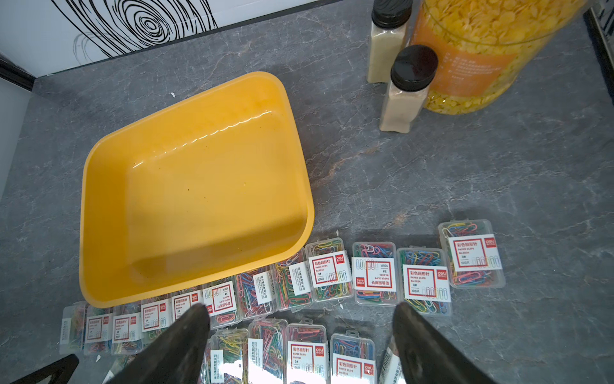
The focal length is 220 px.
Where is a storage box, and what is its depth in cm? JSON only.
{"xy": [196, 186], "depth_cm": 36.9}
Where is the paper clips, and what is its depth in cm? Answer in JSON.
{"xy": [375, 272], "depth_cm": 26.0}
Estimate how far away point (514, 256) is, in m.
0.252
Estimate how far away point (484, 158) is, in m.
0.281
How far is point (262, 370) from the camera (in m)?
0.269
